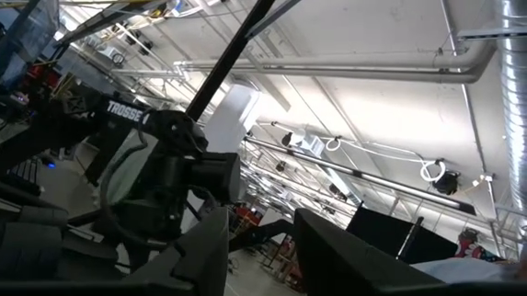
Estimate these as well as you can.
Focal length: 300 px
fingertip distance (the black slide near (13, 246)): 41 centimeters
